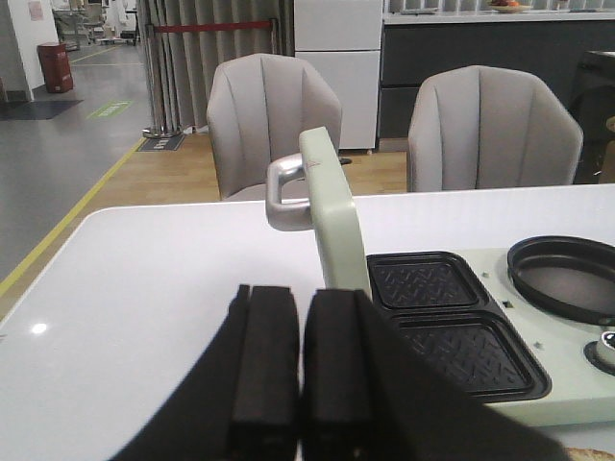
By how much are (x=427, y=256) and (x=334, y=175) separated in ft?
0.92

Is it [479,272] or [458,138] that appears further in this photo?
[458,138]

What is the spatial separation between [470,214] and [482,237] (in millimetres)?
88

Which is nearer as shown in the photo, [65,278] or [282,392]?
[282,392]

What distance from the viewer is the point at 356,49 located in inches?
126.03

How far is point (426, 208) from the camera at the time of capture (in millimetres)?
886

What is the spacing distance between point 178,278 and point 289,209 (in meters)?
0.38

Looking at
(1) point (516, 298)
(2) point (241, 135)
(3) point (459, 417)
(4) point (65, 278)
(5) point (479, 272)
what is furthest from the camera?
(2) point (241, 135)

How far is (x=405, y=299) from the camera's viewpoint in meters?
0.54

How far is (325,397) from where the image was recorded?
0.08 meters

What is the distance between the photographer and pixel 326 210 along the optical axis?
33.5 centimetres

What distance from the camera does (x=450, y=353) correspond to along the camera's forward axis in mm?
455

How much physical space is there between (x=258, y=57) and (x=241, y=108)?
0.727ft

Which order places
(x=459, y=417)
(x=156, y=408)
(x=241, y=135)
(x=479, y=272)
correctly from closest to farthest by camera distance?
1. (x=459, y=417)
2. (x=156, y=408)
3. (x=479, y=272)
4. (x=241, y=135)

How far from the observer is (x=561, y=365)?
436 mm

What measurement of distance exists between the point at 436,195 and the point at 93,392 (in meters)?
0.69

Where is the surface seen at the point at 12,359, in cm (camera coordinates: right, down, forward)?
(-33.9, 17.3, 54.5)

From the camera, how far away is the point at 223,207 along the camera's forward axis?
914 millimetres

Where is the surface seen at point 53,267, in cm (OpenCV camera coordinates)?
(-38.8, 8.9, 72.4)

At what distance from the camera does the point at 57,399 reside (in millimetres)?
493

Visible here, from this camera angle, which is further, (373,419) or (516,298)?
(516,298)

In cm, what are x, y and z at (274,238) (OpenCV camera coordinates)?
(-5.7, 5.0, 79.6)

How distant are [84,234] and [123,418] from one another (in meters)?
0.44
